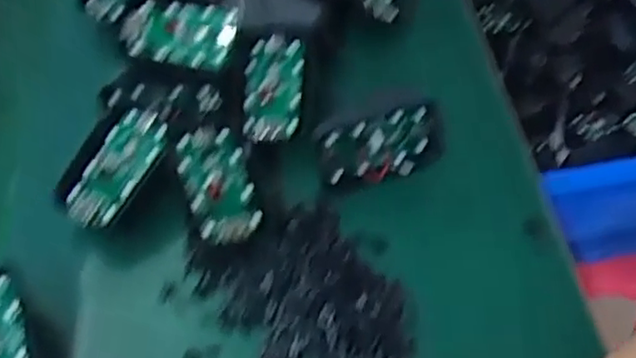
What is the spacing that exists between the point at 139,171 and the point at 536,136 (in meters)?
0.461

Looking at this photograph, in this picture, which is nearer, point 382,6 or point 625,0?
point 382,6

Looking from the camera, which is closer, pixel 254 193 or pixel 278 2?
pixel 254 193

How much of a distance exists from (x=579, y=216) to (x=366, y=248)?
0.284 m

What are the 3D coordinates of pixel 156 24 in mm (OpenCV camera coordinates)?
(-93, -89, 376)

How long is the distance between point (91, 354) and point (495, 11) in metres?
0.580

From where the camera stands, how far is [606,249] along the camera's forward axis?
60.9cm

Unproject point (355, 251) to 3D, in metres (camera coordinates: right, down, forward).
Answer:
(0.019, 0.038, 0.341)

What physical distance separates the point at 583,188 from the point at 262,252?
29.5cm

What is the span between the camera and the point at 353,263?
334 mm

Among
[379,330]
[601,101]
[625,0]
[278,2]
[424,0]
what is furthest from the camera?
[625,0]

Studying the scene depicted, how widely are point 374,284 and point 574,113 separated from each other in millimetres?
447

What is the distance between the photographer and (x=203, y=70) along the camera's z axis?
1.214 feet

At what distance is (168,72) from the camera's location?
375 mm

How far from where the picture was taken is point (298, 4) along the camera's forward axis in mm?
404

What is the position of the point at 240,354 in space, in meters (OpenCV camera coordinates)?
(-0.037, 0.083, 0.309)

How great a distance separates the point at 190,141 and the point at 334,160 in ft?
0.256

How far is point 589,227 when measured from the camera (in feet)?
1.876

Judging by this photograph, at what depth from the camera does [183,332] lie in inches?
12.55

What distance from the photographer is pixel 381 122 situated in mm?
345

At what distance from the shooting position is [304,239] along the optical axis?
339 millimetres

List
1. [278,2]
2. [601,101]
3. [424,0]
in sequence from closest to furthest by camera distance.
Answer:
[278,2]
[424,0]
[601,101]

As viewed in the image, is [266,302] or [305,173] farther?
[305,173]
